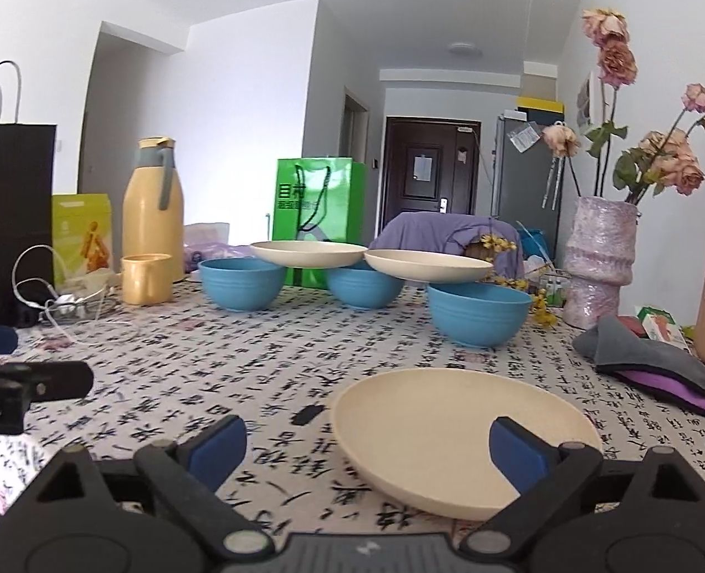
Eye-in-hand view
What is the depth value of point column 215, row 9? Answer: 2.91 meters
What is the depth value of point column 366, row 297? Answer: 0.67 meters
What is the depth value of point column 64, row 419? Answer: 0.26 meters
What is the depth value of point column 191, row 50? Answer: 3.20 meters
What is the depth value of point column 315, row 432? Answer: 0.30 meters
